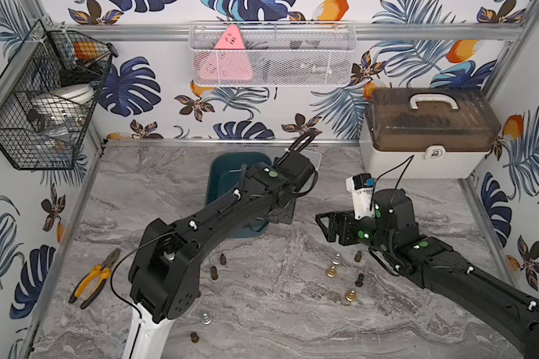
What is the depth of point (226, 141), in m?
1.30
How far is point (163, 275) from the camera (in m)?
0.55
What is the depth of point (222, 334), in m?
0.86
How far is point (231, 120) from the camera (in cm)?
122.5
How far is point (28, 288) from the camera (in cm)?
91.6
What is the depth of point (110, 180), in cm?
115.0
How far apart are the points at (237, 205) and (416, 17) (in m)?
0.71
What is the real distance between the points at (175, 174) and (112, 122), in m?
0.28
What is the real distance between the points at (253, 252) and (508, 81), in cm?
84.6
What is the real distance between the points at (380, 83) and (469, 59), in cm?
23.8
